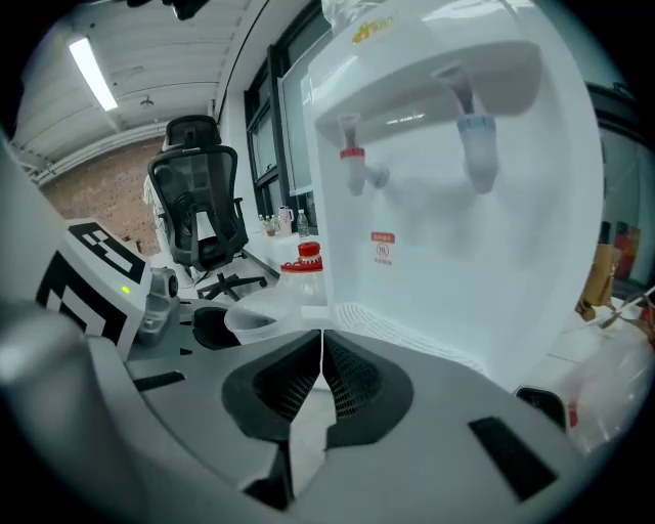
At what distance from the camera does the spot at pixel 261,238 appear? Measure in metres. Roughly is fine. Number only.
1.5

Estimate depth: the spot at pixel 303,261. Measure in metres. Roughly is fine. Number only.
0.4

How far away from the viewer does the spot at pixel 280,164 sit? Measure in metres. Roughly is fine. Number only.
1.3

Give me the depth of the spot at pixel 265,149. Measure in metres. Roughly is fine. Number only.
1.6

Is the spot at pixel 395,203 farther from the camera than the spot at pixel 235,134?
no

